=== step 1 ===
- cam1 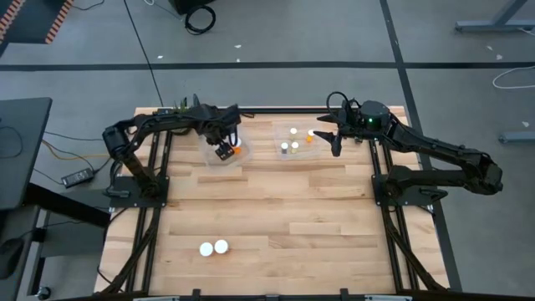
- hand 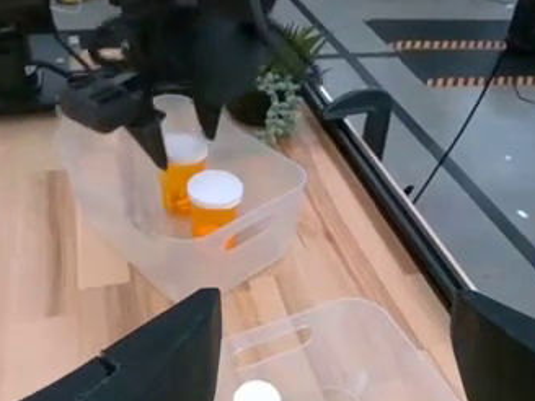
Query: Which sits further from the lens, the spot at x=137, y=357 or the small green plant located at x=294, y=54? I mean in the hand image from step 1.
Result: small green plant located at x=294, y=54
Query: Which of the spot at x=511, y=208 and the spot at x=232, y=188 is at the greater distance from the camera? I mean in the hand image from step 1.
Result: spot at x=511, y=208
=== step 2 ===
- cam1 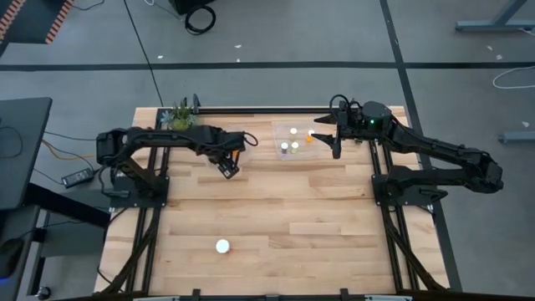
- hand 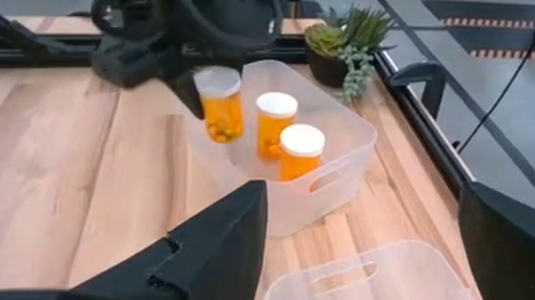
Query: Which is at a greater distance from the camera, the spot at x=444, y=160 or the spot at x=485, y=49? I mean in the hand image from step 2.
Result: spot at x=485, y=49
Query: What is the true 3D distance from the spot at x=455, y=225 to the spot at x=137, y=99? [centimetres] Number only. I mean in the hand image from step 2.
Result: 43.6
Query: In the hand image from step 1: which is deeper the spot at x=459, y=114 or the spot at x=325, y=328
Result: spot at x=459, y=114
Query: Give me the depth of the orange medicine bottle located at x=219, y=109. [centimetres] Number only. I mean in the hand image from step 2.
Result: 42.9
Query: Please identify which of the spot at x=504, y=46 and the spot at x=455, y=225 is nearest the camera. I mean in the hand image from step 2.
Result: spot at x=455, y=225
